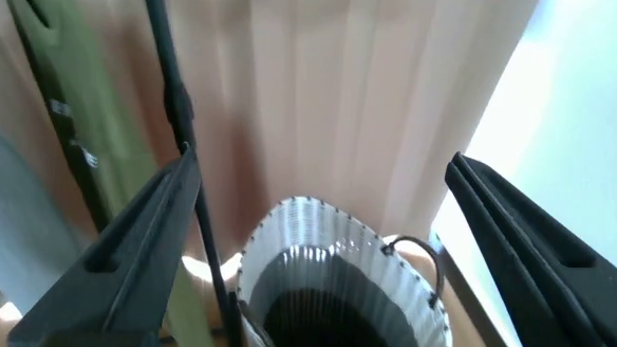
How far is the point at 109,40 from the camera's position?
1.776 ft

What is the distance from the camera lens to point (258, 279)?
2.456 feet

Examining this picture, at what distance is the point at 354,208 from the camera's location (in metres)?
1.121

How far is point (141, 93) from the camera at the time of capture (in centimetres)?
61.9

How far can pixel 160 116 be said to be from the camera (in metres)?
0.673

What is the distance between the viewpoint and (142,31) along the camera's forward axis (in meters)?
0.546

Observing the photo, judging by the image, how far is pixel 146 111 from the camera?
647 millimetres
